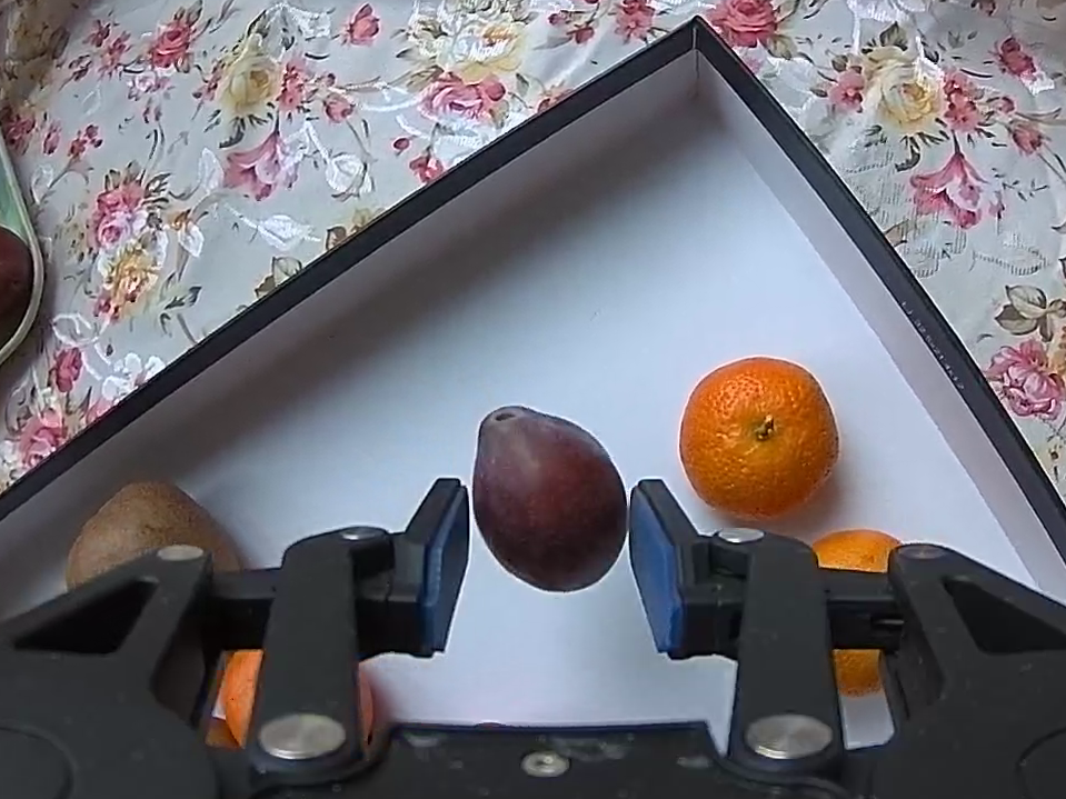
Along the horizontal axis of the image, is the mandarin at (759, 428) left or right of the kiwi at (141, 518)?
Right.
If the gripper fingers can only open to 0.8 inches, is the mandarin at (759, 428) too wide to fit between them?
Yes.
